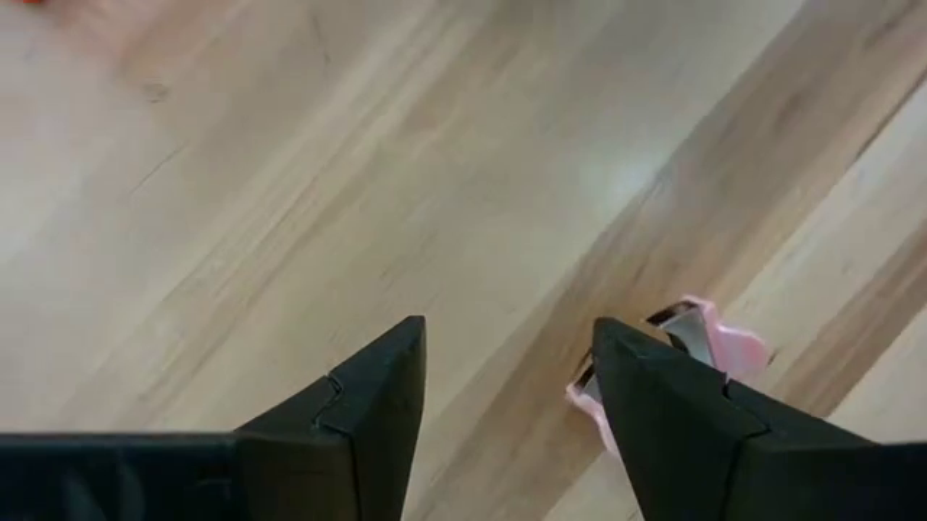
(1) So if I just push forward from here, do I pass within 3.9cm of the pink staple remover @ [719, 345]?
Solution: no
